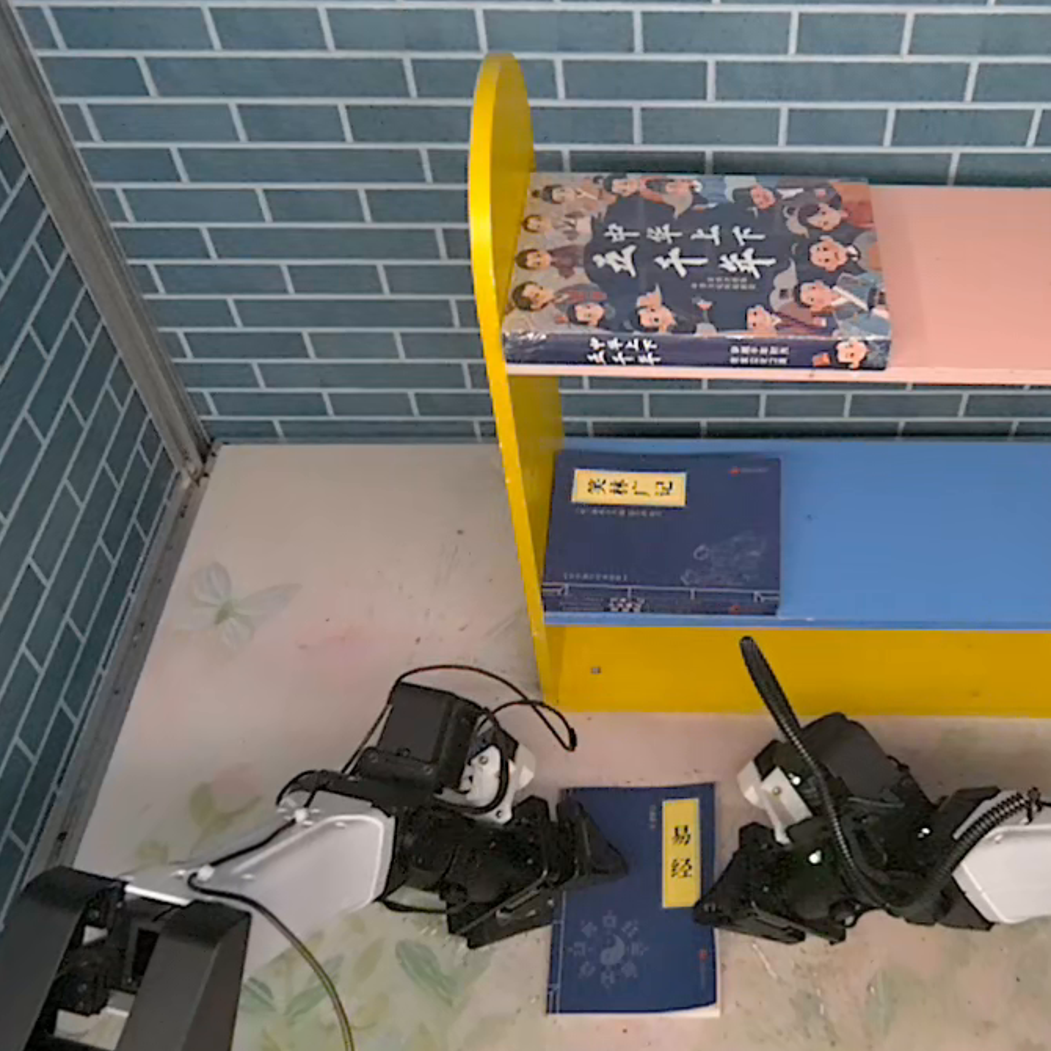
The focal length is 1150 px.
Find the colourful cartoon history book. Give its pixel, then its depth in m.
(612, 270), 0.736 m
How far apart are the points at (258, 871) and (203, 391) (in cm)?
84.1
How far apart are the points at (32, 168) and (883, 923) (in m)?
0.958
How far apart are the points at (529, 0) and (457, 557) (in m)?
0.516
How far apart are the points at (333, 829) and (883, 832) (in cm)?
34.1
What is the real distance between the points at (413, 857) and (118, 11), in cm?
72.2
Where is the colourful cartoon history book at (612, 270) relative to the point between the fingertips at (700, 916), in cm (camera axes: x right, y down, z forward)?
-5.6, -46.3, -15.9
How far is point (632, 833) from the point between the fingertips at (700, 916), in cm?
9.6
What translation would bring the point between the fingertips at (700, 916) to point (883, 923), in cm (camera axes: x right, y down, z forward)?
14.3, 0.6, 0.5
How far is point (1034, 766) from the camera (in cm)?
100.3
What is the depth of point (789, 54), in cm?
95.3
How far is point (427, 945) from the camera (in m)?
0.896
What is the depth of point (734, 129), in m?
1.006
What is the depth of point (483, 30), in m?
0.940
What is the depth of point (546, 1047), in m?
0.850
